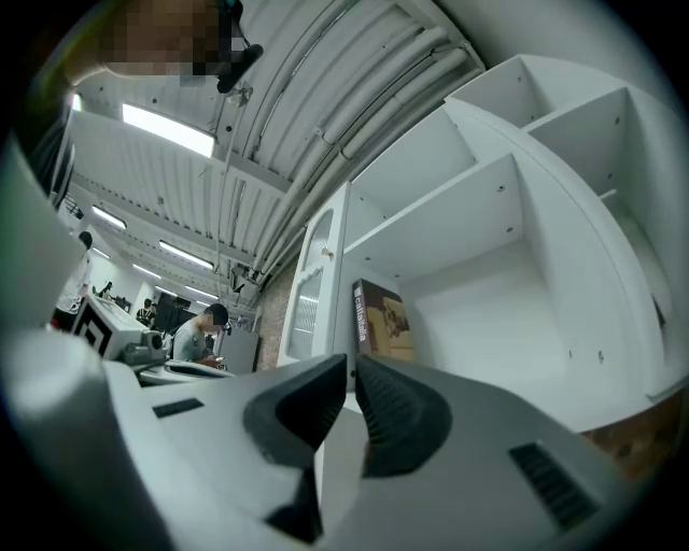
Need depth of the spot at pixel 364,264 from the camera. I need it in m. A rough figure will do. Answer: Depth: 0.4 m.
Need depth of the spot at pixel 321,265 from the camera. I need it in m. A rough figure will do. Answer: Depth: 0.4 m.
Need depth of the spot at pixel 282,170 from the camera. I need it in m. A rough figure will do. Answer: Depth: 1.4 m.
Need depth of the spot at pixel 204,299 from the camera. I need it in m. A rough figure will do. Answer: Depth: 3.7 m.
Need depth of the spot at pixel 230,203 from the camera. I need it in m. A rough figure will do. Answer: Depth: 1.7 m.
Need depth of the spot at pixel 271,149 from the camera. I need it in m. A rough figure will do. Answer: Depth: 1.2 m.
